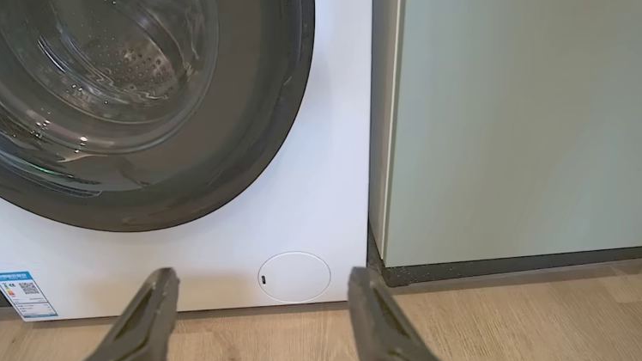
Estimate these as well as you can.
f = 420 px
From the camera's point of view, which is nearer: point [629, 70] or point [461, 341]?
Answer: point [629, 70]
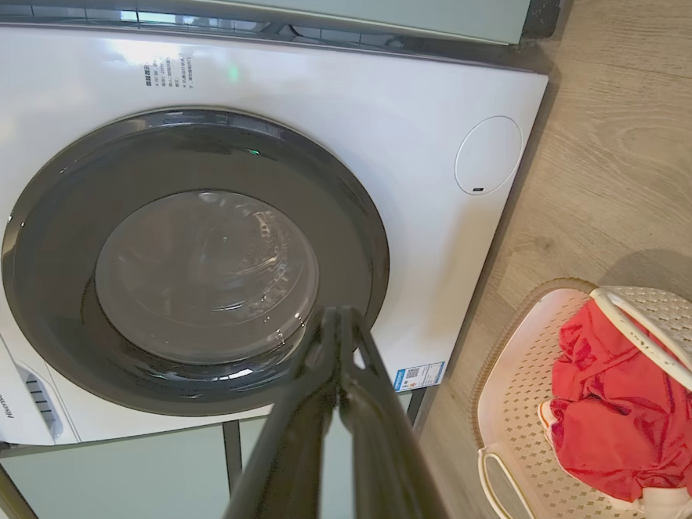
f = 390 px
From the camera's point of view, which is nearer: point [658, 439] or point [419, 397]?
Answer: point [658, 439]
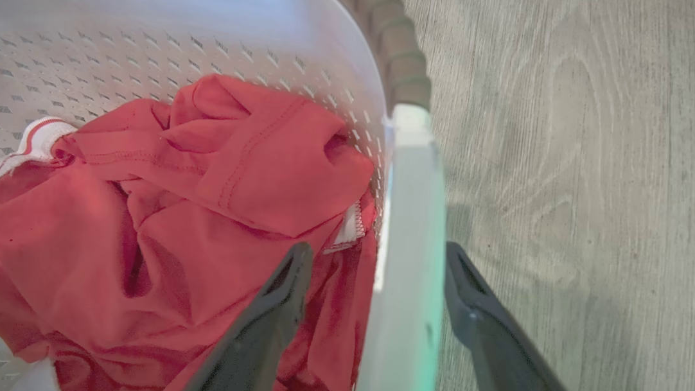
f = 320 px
From the camera's point of view, which is nearer: point [193, 262] or point [659, 69]?
Answer: point [193, 262]
